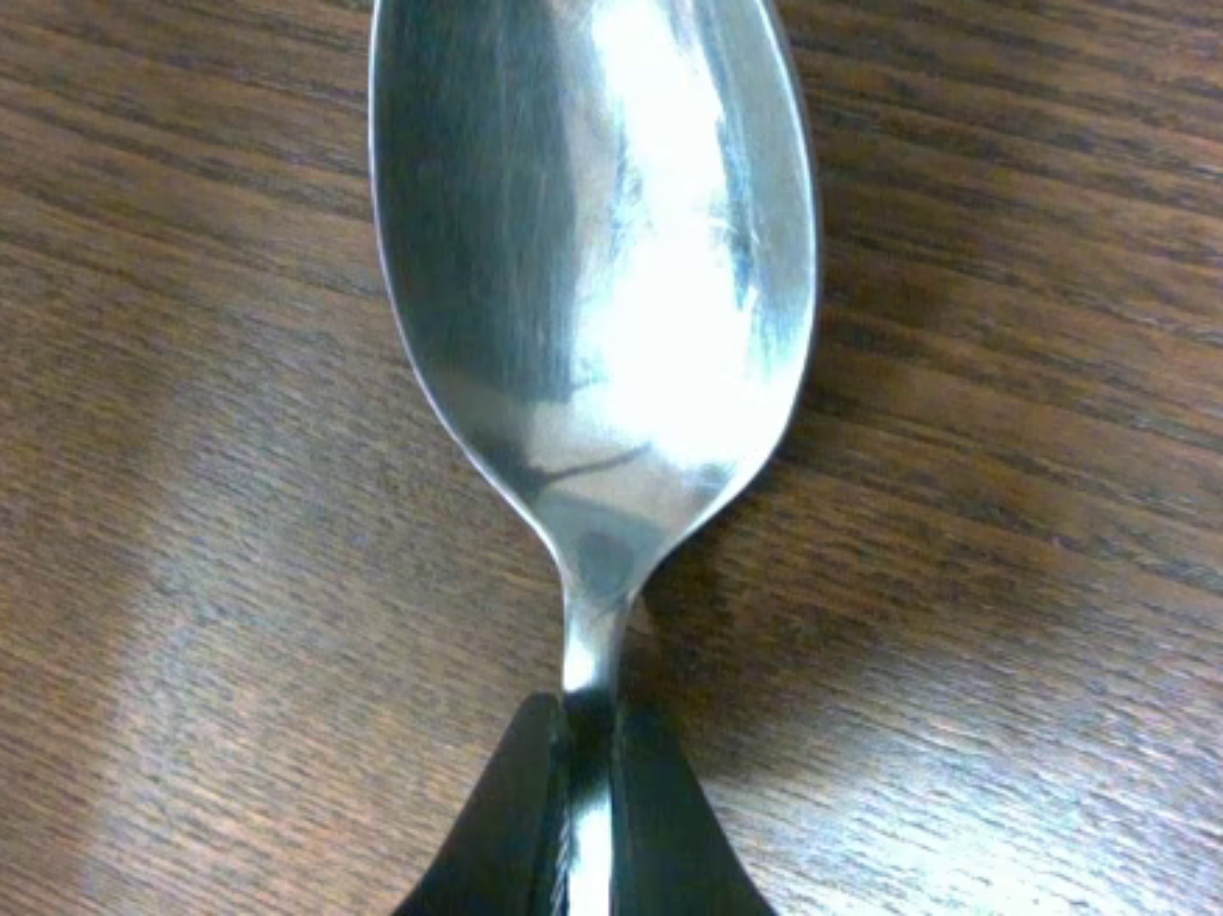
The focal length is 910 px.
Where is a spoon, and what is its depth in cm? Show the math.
Location: (596, 171)
Edges: (438, 417), (797, 385)
Apparent size = √((797 - 438)² + (417 - 385)²) = 360 px
Physical size ≈ 3.6 cm
Depth = focal length × physical size / apparent size = 910 × 3.6 / 360 = 9.1 cm
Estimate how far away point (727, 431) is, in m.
0.086
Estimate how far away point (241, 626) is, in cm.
10.8
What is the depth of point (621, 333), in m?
0.087
